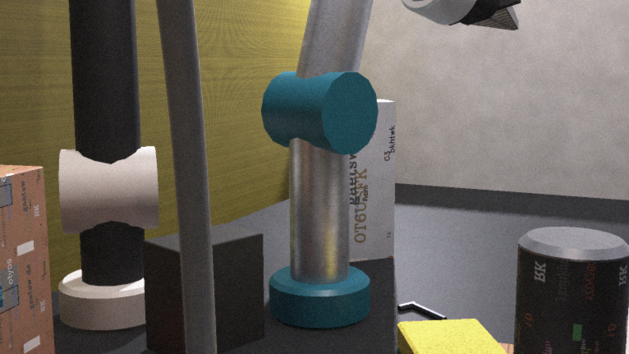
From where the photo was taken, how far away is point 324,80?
0.55 m

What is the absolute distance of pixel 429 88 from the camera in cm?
123.0

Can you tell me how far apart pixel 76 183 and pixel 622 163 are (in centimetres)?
88.4

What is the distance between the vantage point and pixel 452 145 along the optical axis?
1229mm

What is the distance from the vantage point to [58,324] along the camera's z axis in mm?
597

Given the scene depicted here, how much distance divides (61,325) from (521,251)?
415 millimetres

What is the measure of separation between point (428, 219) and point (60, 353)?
57.9 cm

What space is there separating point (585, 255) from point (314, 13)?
1.107ft

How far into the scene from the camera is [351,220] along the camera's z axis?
770 millimetres

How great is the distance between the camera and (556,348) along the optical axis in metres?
0.33

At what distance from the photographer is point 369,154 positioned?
30.13 inches

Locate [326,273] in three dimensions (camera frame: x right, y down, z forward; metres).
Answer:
(0.010, 0.082, 0.591)

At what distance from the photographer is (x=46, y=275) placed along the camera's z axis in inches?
17.57

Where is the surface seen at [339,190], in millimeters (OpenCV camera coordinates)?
(21, 11, 584)

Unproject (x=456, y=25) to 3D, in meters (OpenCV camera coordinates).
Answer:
(0.246, -0.262, 1.194)

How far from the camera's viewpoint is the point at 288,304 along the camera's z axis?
58.3 centimetres

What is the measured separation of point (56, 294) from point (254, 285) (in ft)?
0.78
